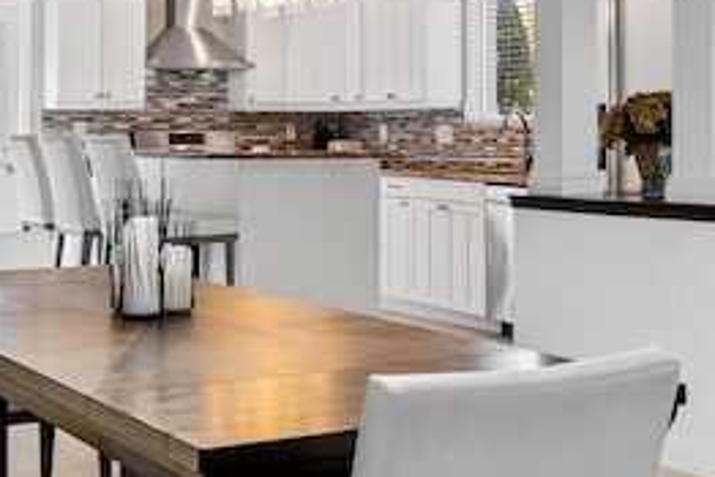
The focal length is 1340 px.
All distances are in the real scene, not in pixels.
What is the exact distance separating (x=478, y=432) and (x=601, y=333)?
10.7 feet

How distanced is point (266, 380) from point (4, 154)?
278 inches

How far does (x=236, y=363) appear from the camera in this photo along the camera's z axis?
2468 mm

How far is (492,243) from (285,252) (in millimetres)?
1397

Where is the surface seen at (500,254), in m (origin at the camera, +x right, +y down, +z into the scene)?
(0.80, 0.09, 7.45)

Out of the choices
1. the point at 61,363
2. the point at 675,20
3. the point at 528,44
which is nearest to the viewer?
the point at 61,363

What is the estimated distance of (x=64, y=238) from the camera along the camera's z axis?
766 centimetres

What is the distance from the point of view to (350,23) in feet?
30.4

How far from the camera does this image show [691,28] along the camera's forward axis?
4.50m

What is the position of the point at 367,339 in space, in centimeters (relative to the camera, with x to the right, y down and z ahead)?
(2, 20, 276)

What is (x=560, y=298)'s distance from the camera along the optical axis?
5.08m

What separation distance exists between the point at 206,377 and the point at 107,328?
0.62 metres

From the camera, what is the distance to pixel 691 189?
4.58 metres

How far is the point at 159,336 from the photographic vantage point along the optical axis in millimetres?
2792

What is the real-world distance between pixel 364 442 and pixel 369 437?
13 mm

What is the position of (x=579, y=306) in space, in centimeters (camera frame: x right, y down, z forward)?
(83, 25, 500)

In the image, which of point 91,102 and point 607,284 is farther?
point 91,102

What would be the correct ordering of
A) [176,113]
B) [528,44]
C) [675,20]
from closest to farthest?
[675,20] < [528,44] < [176,113]

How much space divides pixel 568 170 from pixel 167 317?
8.05 feet

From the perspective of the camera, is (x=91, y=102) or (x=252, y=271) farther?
(x=91, y=102)

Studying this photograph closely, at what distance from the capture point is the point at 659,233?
4.64 m

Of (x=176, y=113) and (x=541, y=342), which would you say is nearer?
(x=541, y=342)

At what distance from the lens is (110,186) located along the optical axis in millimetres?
7073
